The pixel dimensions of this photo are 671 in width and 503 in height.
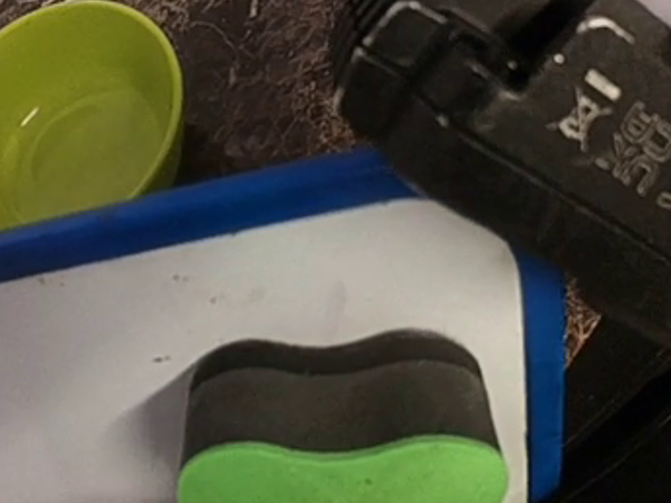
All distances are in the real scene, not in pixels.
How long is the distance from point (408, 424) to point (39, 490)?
65 mm

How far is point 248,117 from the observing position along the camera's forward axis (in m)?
0.290

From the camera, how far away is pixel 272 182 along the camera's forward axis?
0.250ft

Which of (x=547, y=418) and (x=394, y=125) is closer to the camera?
(x=394, y=125)

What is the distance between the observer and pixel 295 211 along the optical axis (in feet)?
0.254

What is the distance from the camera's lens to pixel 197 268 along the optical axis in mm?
80

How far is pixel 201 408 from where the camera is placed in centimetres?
7.8

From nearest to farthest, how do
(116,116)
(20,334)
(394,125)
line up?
(394,125) < (20,334) < (116,116)

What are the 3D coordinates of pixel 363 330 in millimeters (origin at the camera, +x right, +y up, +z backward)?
(4, -10, -85)

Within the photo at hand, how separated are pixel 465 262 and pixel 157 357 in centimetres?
4.2

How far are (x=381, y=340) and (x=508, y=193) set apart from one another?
3.1cm

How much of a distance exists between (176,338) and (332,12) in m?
0.253

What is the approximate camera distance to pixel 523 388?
92mm

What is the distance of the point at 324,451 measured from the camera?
0.071 m

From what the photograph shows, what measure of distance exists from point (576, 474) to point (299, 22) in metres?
0.256

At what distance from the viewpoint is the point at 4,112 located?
271 mm

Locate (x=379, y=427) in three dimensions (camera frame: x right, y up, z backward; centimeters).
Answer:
(0.5, -2.0, -7.3)

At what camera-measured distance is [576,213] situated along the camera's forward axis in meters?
0.062

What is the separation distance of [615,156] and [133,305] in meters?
0.059

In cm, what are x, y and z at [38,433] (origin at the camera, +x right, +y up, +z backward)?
(-4.5, -2.8, -9.3)

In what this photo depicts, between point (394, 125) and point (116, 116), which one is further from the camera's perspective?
point (116, 116)

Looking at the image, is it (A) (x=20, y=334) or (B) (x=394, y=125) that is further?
(A) (x=20, y=334)

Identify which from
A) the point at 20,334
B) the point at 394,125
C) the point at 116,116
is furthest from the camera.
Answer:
the point at 116,116
